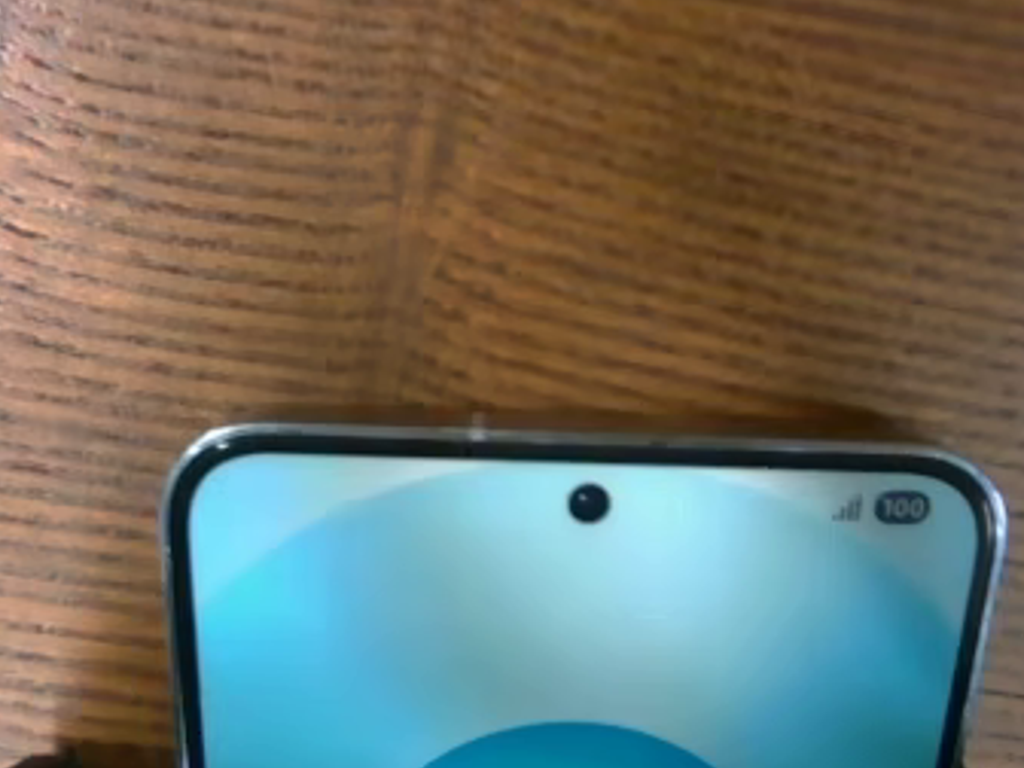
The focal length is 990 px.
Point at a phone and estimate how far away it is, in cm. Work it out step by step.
Location: (577, 659)
Edge pixels: (178, 717), (967, 717)
Span in the image = 967 - 178 = 789 px
Actual span: about 7.1 cm
Distance = focal length * actual span / span in the image = 990 * 7.1 / 789 = 8.9 cm
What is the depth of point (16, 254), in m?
0.083
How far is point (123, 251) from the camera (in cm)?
8.4
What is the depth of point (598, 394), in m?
0.088
